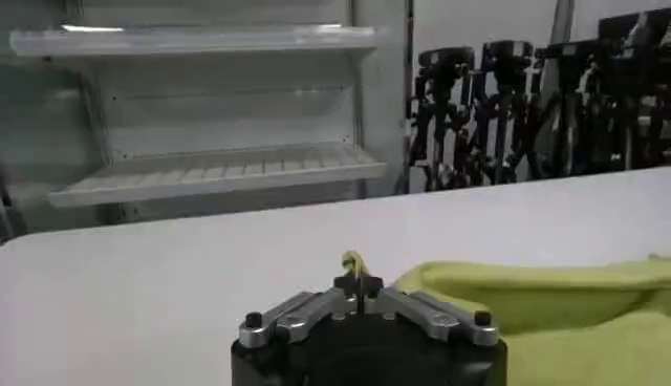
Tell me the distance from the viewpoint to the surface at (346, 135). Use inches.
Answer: 53.0 in
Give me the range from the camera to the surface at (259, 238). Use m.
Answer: 0.442 m
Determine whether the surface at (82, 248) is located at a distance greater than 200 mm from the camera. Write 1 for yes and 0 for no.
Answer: 1
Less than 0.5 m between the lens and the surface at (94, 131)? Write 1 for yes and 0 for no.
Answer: 0
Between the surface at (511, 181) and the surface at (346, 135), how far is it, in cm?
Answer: 64.9 cm
